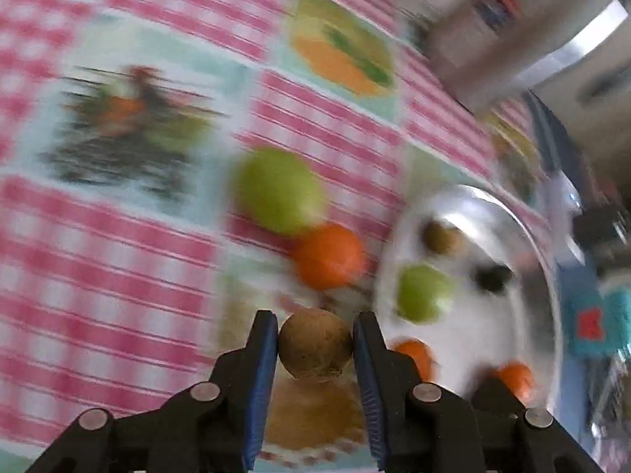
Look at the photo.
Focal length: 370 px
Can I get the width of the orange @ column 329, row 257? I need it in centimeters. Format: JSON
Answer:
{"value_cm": 3.8}
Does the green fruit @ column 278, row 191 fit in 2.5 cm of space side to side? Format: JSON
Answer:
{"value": false}
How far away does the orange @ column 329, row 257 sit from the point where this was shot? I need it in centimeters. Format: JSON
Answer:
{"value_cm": 18.7}
